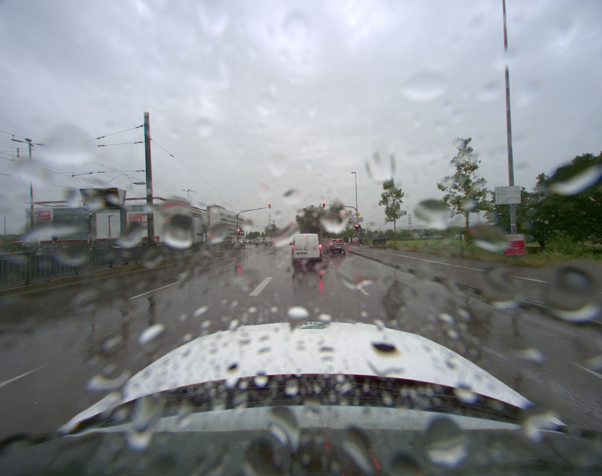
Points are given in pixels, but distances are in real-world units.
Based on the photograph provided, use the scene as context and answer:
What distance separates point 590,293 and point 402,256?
10.1m

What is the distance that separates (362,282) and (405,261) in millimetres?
20209

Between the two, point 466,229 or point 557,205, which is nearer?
point 466,229

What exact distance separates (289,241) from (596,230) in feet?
134

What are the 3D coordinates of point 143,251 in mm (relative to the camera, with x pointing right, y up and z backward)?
(-8325, -740, -11581)

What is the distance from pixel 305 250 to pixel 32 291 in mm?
9848

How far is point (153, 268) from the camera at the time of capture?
1144 centimetres

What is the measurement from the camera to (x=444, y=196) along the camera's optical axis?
45.3ft

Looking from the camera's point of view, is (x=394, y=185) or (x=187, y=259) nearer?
(x=187, y=259)

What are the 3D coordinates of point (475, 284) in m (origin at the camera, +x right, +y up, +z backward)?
(4.83, -1.35, -6.40)

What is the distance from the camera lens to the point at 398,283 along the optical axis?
7333mm

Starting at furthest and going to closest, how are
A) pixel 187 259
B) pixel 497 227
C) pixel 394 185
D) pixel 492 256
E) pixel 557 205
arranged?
pixel 497 227 → pixel 557 205 → pixel 394 185 → pixel 187 259 → pixel 492 256

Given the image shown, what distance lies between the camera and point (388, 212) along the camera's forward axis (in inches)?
1013

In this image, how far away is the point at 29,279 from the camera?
682 cm

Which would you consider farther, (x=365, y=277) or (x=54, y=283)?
(x=365, y=277)

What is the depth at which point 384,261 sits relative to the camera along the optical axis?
521 inches

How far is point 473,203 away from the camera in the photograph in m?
13.3

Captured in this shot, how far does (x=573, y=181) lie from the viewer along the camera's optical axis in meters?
28.9

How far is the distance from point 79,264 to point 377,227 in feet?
96.8

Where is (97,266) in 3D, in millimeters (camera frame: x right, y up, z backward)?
(-8338, -1194, -9054)

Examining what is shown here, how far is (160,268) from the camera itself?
1195 cm

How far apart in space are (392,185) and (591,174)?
80.6 feet

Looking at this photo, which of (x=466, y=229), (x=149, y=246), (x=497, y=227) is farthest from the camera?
(x=497, y=227)
